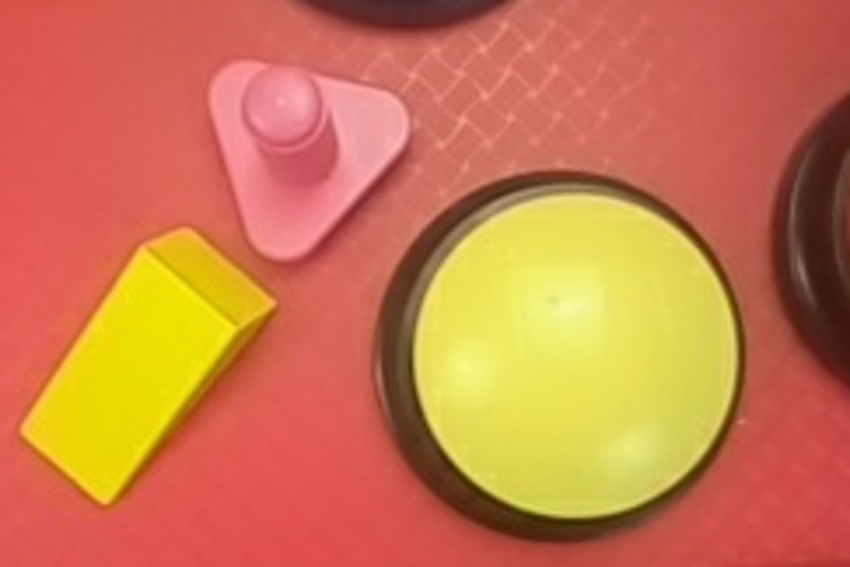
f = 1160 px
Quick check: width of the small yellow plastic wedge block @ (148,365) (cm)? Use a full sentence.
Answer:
The small yellow plastic wedge block @ (148,365) is roughly 3.1 cm across.
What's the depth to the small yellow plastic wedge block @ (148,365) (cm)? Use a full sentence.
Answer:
The small yellow plastic wedge block @ (148,365) has a depth from the camera of 26.2 cm.
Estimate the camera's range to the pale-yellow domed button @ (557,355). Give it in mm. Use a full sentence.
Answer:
The pale-yellow domed button @ (557,355) lies at roughly 244 mm from the camera.
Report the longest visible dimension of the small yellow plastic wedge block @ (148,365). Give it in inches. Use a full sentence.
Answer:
The overall length of the small yellow plastic wedge block @ (148,365) works out to 2.5 in.
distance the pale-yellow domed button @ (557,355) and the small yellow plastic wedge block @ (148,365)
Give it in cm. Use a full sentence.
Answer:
The Euclidean distance from the pale-yellow domed button @ (557,355) to the small yellow plastic wedge block @ (148,365) measures 9.2 cm.
